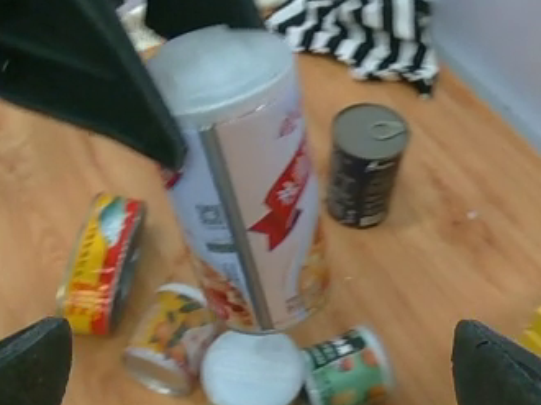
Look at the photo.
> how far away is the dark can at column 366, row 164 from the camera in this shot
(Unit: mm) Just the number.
593
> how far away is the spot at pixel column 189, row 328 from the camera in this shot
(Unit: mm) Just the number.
524
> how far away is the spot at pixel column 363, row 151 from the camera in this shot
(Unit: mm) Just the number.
595
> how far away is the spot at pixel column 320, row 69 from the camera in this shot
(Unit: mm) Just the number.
832
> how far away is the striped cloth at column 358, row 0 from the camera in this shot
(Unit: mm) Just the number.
848
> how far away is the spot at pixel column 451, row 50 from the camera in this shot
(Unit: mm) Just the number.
874
